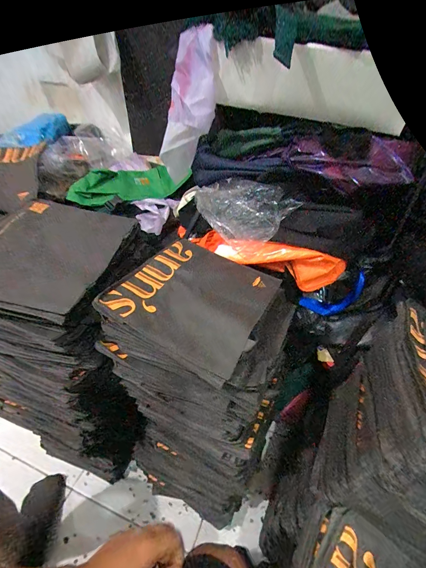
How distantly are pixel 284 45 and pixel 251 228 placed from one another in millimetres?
314

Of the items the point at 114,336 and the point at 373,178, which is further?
the point at 373,178

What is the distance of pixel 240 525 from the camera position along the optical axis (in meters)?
0.802

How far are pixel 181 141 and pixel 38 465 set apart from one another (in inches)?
42.17

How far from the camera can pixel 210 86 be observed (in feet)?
1.993

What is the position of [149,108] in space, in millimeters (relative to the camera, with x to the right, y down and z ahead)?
(-273, -756, 1228)

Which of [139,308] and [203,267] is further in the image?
[203,267]

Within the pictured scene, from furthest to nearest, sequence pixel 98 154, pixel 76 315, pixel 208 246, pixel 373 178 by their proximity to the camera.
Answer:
1. pixel 98 154
2. pixel 208 246
3. pixel 373 178
4. pixel 76 315

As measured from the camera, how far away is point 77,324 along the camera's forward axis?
19.62 inches

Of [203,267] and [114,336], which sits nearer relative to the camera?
[114,336]

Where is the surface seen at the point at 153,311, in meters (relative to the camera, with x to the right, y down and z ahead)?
(-0.111, 0.051, 0.528)

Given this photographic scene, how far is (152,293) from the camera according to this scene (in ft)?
1.823

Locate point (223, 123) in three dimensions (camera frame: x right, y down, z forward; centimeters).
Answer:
(2.5, -38.1, 67.6)

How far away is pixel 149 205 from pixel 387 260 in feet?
2.239

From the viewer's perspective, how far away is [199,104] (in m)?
0.616

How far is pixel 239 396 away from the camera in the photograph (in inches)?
18.56

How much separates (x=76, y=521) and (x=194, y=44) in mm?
1280

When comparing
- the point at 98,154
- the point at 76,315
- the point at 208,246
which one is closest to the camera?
the point at 76,315

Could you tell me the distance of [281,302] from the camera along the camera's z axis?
62.6 cm

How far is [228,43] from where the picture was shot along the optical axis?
54.4 centimetres

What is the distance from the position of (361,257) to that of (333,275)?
97 mm

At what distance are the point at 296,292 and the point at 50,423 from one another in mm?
686

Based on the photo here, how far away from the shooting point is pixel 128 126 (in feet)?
3.838
